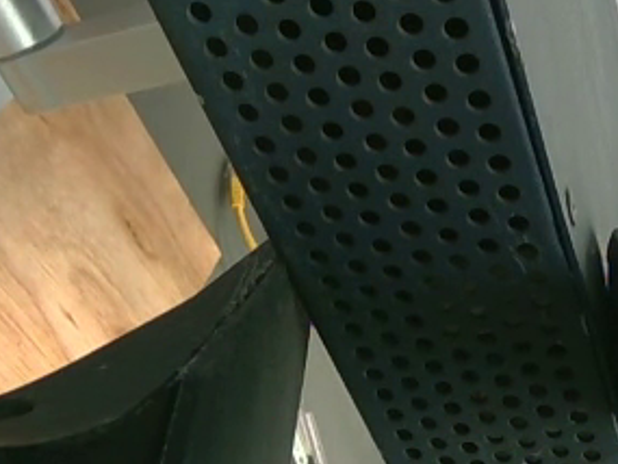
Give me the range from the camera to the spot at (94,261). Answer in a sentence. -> The spot at (94,261) appears at a camera distance of 48.8 centimeters.
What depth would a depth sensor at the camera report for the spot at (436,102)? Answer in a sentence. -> Relative to the camera, the spot at (436,102) sits at a depth of 10.7 centimeters.
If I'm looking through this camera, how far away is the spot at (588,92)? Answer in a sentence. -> The photo places the spot at (588,92) at a depth of 16.6 centimeters.
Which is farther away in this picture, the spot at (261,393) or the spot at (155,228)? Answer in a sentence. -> As for the spot at (261,393) and the spot at (155,228), the farther away is the spot at (155,228).
